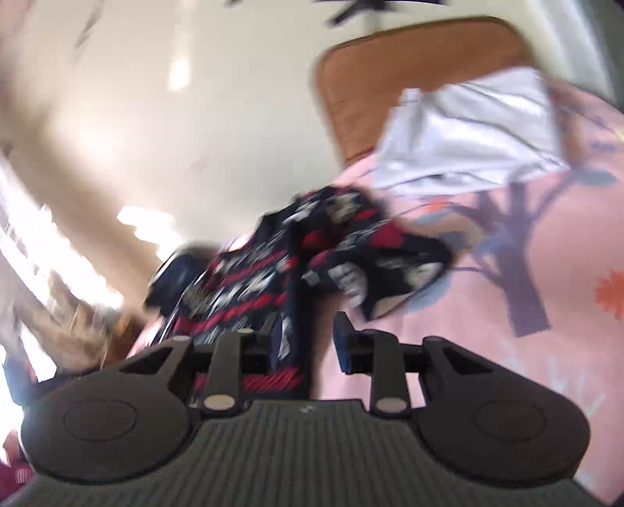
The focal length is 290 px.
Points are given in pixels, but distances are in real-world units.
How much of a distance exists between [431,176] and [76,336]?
1.34 meters

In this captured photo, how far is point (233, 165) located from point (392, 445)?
1.919 ft

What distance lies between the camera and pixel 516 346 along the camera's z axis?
0.14 meters

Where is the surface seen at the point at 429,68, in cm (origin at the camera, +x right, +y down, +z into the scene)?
(18.4, -26.6, 33.7)

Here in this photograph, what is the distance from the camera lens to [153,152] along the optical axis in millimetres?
583

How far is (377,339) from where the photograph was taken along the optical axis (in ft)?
0.29

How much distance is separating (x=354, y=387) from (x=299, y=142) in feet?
1.38

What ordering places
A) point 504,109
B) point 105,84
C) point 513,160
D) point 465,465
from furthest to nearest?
point 105,84 → point 504,109 → point 513,160 → point 465,465

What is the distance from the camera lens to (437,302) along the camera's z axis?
211 mm

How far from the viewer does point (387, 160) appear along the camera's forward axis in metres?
0.34

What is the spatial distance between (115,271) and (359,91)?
40.57 inches

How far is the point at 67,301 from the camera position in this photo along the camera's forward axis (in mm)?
998

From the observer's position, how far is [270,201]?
604 millimetres

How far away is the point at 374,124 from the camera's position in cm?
42.2

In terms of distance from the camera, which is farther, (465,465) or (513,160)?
(513,160)

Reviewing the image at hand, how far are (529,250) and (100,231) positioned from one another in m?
1.15

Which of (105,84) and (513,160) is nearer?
(513,160)

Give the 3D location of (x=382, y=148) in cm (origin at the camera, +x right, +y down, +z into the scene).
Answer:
(9.9, -12.8, 34.3)

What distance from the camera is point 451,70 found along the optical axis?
32.7cm

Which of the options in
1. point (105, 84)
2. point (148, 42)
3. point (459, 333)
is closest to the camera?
point (459, 333)

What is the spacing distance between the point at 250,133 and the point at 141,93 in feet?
0.91

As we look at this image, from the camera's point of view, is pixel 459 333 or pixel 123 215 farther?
pixel 123 215

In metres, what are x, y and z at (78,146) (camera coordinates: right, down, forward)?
(-0.662, -0.298, 0.612)
